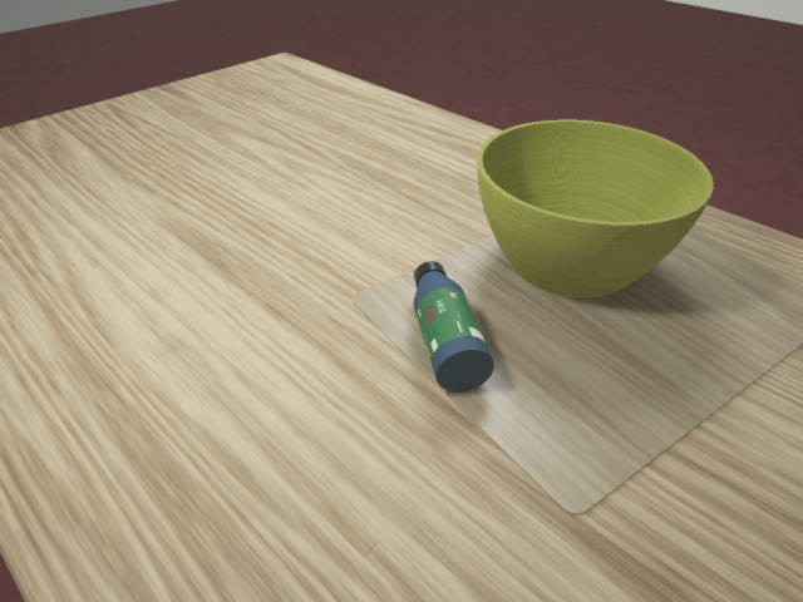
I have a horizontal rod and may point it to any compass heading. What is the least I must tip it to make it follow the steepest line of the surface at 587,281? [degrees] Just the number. 63
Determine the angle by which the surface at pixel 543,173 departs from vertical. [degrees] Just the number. 22
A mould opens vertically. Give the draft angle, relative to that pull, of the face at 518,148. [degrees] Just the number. 12
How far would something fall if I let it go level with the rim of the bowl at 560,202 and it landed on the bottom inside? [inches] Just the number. 4
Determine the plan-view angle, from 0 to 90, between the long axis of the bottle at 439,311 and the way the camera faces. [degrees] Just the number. 11
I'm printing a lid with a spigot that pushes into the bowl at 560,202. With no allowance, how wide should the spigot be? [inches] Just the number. 8
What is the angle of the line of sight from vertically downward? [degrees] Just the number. 51
